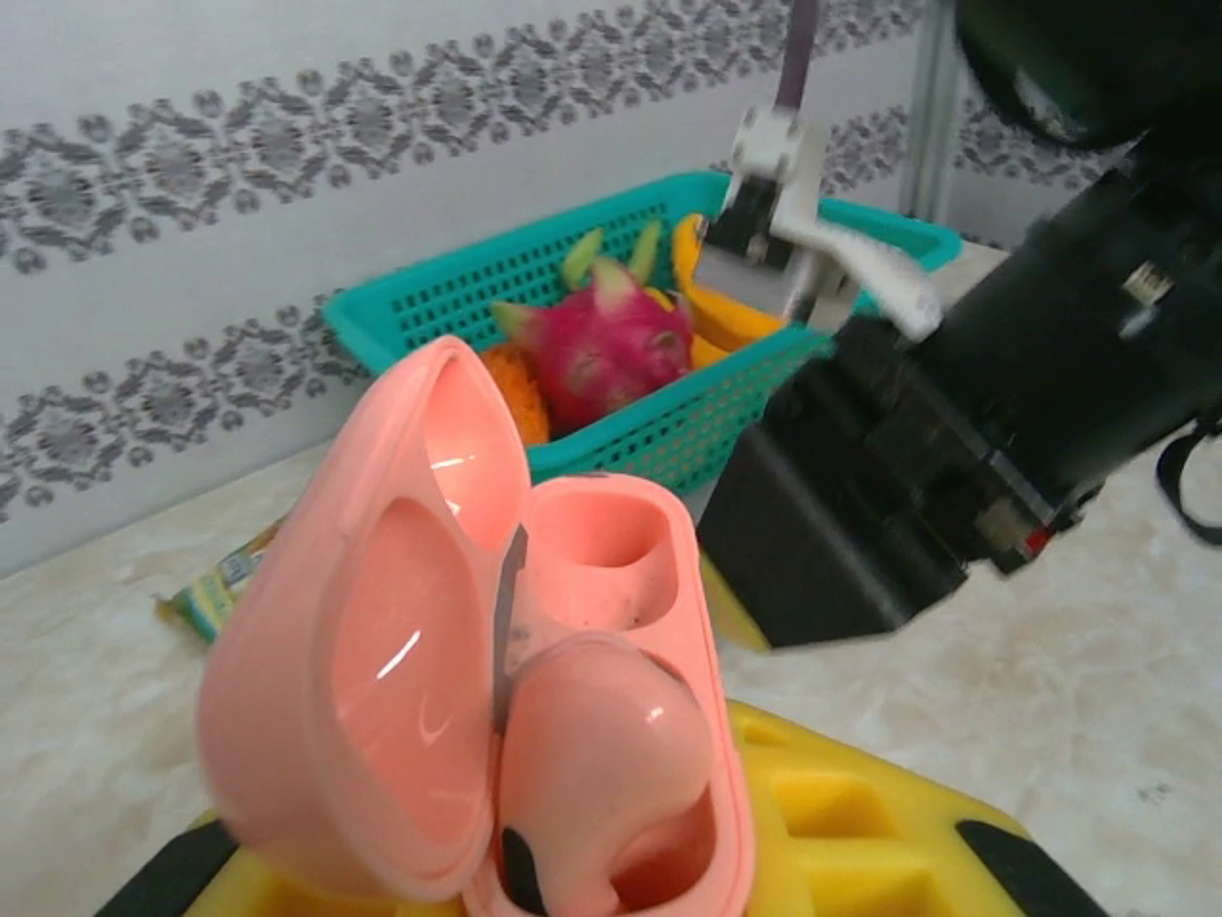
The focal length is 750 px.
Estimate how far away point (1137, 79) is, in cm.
13.8
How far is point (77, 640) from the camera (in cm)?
41.7
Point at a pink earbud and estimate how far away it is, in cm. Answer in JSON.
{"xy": [608, 744], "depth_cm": 5.5}
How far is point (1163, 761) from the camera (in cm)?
29.9
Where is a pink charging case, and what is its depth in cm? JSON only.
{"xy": [367, 660], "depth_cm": 5.5}
